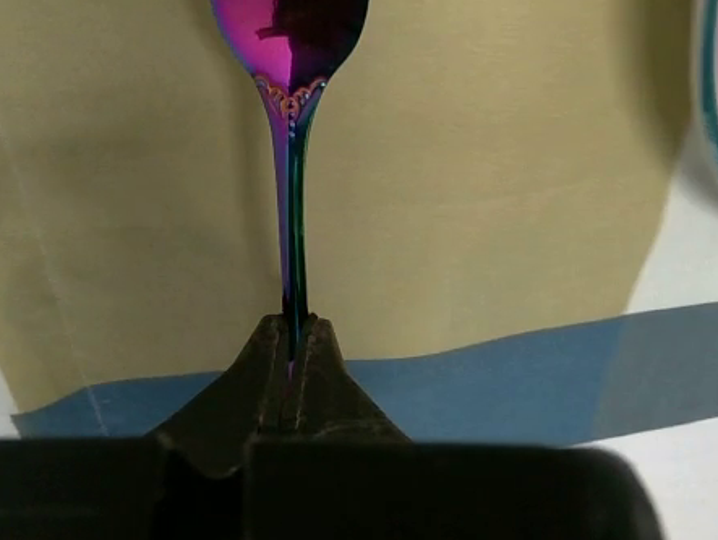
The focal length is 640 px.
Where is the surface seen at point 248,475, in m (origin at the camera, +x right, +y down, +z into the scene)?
(-0.007, 0.013, 0.040)

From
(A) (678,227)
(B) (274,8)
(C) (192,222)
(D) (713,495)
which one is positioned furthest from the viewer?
(D) (713,495)

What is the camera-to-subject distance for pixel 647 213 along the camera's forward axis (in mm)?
182

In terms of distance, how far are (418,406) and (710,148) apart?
0.112 meters

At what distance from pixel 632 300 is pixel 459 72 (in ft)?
0.343

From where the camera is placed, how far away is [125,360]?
0.547ft

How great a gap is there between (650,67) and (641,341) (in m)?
0.102

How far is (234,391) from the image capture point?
0.096m

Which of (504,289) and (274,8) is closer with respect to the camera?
(274,8)

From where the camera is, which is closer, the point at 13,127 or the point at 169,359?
the point at 13,127

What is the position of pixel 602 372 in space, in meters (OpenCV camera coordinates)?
(0.084, 0.035, 0.225)

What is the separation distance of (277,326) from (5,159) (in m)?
0.066

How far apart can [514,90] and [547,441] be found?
14.8 cm

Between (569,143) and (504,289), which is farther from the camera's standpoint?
(504,289)

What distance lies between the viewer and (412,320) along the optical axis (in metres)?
0.185

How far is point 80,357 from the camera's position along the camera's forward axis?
0.532 feet

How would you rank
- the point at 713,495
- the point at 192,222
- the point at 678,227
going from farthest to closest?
the point at 713,495 → the point at 678,227 → the point at 192,222

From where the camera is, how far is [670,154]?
171mm

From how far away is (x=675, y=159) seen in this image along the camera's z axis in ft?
0.565

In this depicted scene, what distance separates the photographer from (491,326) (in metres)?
0.195

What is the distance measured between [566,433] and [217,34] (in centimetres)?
19.4

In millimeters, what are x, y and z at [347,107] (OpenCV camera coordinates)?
(-3, -35, 139)

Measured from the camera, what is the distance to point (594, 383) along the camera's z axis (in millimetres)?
228
